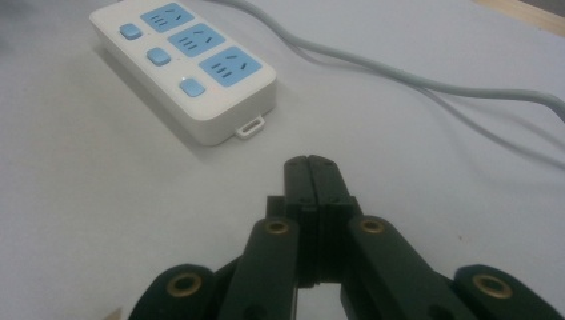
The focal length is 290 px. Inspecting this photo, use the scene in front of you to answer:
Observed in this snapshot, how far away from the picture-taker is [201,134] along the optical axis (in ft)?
0.622

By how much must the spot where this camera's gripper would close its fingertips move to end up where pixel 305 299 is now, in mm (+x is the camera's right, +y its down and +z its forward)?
(4, 66, 39)

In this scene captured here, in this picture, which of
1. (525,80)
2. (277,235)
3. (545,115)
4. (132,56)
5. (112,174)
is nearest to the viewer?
(277,235)

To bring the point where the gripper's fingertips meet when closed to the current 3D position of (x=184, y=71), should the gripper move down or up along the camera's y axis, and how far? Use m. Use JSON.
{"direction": "up", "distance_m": 0.068}

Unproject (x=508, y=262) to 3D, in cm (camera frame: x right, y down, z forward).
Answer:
(13.1, 5.9, 16.6)

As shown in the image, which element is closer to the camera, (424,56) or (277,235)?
(277,235)

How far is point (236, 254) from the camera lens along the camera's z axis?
0.163m

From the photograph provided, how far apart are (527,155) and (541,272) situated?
8.7cm

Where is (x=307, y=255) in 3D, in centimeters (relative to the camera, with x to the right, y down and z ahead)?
(0.7, 2.7, 8.0)

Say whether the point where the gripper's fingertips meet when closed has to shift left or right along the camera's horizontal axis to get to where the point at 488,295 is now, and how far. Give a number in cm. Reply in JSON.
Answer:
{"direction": "right", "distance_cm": 2.9}

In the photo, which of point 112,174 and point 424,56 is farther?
point 424,56

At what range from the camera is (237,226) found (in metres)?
0.172

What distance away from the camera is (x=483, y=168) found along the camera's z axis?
20.1 cm

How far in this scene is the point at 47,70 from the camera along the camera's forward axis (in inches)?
9.45

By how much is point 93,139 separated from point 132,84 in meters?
0.057

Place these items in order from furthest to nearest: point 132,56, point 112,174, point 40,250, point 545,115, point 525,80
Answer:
point 525,80, point 545,115, point 132,56, point 112,174, point 40,250

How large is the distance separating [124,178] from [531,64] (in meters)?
0.358

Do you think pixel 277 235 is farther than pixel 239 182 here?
No

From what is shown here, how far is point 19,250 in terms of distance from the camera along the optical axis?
0.159 metres

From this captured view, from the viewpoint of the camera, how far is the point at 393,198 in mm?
186

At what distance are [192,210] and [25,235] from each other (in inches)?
3.65

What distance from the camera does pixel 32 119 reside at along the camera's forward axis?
0.690 ft

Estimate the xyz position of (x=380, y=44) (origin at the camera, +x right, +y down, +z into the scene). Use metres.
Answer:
(0.094, -0.110, 0.277)

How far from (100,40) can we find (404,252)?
12.15 inches

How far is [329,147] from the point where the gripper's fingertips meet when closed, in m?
0.099

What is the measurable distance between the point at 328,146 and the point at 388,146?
0.144 ft

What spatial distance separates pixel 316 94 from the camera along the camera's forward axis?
0.774 feet
